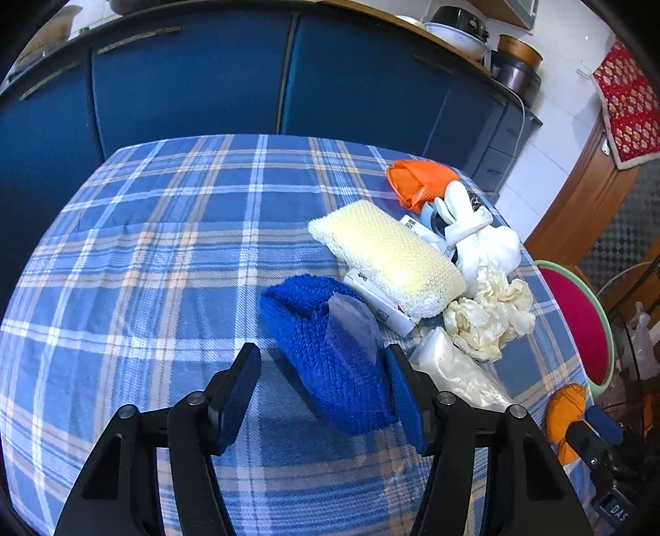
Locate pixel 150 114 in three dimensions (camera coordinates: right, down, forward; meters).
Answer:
(-0.319, -0.307, 0.309)

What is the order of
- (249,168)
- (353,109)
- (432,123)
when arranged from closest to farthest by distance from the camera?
1. (249,168)
2. (353,109)
3. (432,123)

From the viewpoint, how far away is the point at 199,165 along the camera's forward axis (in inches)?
9.24

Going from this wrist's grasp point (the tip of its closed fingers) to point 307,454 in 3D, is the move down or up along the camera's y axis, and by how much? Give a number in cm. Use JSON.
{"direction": "down", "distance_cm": 4.6}

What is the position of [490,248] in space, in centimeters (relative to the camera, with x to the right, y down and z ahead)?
(11.4, -2.3, 14.7)

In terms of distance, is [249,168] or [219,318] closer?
[219,318]

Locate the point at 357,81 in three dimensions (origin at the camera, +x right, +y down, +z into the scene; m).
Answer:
(0.073, -0.441, 0.429)

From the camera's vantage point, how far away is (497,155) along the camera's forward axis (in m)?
0.839

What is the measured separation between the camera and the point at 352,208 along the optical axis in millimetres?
147

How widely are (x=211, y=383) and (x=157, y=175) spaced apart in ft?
0.813

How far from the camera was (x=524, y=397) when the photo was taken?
0.126 metres

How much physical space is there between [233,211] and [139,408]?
6.25 inches

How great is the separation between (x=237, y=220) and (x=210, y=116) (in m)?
0.364

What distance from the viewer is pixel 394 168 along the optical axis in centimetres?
24.3

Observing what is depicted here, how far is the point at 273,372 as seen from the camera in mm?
122

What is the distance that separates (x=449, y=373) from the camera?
107 mm

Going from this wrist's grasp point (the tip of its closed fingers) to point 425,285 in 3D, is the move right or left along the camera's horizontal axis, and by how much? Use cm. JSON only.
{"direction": "right", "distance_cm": 5.2}

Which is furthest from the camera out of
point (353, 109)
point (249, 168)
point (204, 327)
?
point (353, 109)

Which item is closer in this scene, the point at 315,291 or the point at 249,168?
the point at 315,291

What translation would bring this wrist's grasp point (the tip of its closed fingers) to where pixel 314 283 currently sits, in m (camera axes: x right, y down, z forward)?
(-0.005, -0.034, 0.001)

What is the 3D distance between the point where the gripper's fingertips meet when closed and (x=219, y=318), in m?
0.061

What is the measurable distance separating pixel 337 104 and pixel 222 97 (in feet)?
0.819

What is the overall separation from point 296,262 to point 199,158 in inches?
7.76

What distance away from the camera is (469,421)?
0.201 ft

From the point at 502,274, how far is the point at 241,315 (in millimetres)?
164

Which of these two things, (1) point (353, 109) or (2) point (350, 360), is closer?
(2) point (350, 360)

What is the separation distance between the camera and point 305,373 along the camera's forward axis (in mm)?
99
